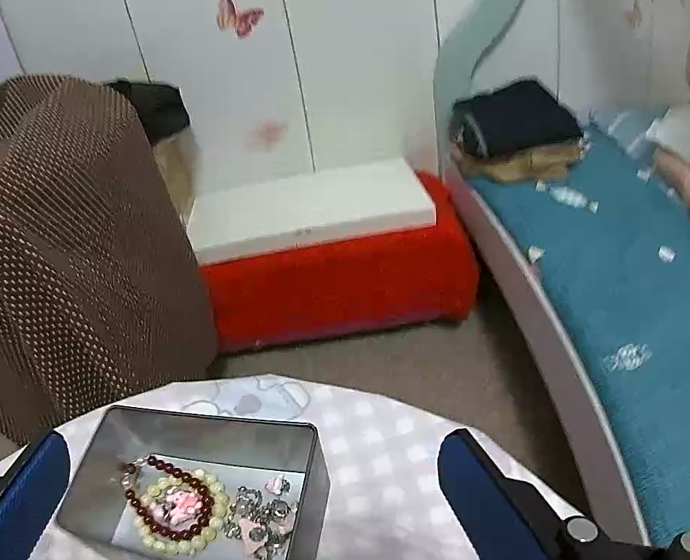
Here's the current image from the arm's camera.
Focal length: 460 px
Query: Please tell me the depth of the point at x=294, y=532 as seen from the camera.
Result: roughly 19.7 cm
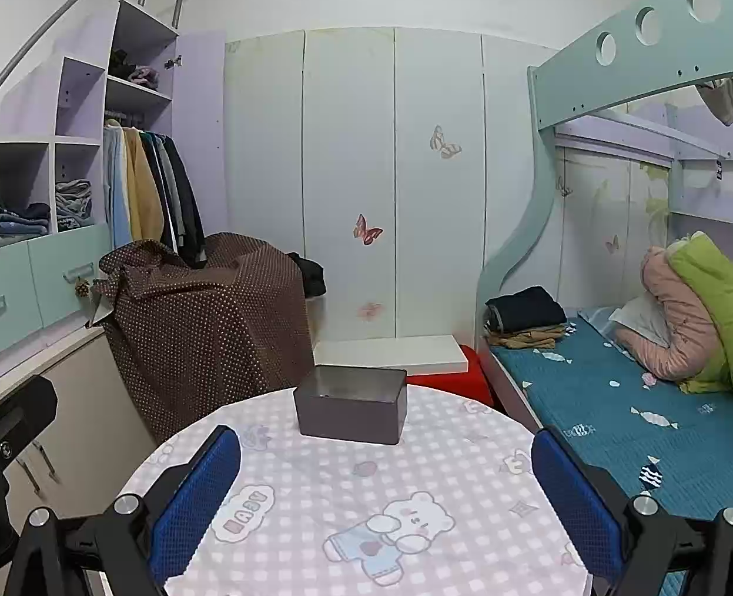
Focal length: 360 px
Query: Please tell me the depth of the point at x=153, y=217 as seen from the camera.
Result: roughly 110.1 cm
